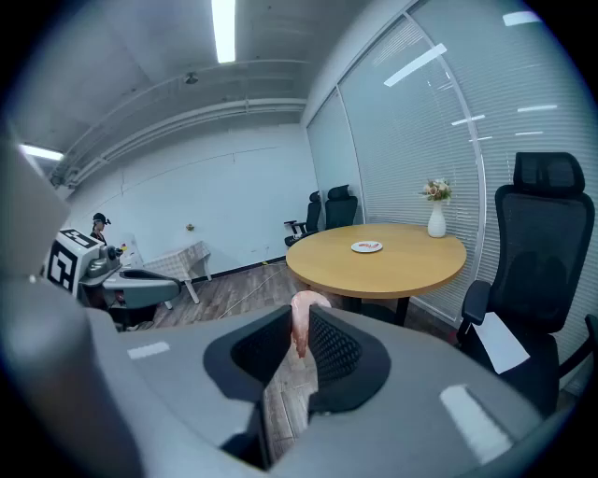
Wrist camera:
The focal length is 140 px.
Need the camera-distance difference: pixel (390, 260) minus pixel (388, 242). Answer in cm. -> -18 cm
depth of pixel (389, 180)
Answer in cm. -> 104 cm
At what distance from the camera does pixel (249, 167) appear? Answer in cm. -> 223 cm
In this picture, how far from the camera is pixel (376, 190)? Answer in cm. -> 121 cm
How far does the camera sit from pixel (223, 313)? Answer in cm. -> 138 cm
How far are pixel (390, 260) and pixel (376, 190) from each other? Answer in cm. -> 96 cm
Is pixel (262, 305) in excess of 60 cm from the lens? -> Yes
